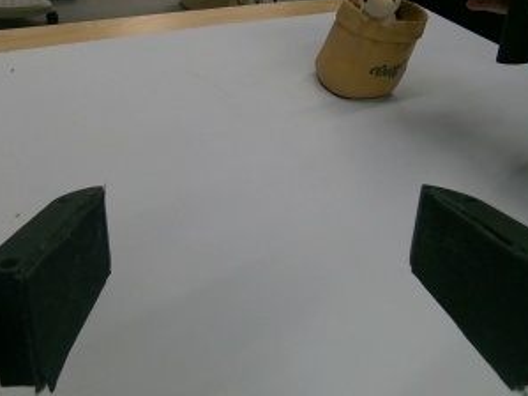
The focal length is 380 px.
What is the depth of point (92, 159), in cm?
27.1
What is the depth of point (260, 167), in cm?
28.5
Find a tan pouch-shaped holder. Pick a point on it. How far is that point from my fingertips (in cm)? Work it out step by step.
Where the fingertips would meet: pixel (253, 209), depth ≈ 11.4 cm
Tan pouch-shaped holder: pixel (369, 52), depth ≈ 33.7 cm
Ahead = object depth - fingertip depth = 33.7 - 11.4 = 22.3 cm
Right of the fingertips ≈ 12.2 cm
Down from the fingertips ≈ -12.4 cm
Total distance = √(ahead² + right² + down²) = √(22.3² + 12.2² + (-12.4)²) = 28.3 cm
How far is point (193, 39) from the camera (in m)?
0.426
